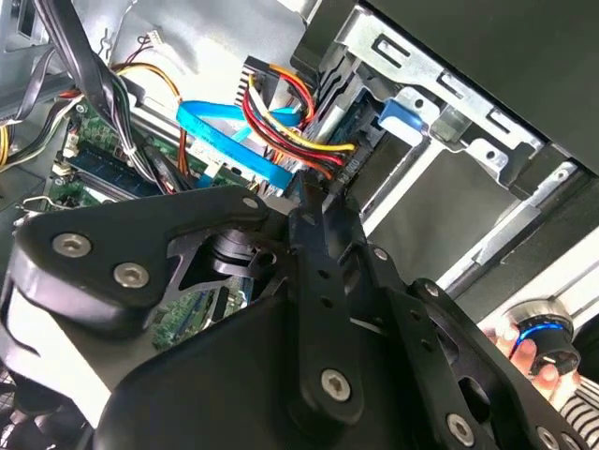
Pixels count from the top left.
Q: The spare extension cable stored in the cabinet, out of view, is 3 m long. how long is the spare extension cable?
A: 3 m
Q: What distance separates the surface at (231, 362) from the camera, in centimetres?
A: 6.6 cm
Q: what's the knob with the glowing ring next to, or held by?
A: It's held in a person's fingers, next to the black gripper linkage.
Q: which one is more distant the surface at (90, 18) or the black connector at (353, 168)
A: The surface at (90, 18)
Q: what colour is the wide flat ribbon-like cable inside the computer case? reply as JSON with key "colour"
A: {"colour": "blue"}
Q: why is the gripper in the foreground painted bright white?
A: It isn't white, the gripper in the foreground is black.
Q: quick check: the surface at (386, 403) or the surface at (389, 202) closer to cam?
A: The surface at (386, 403)
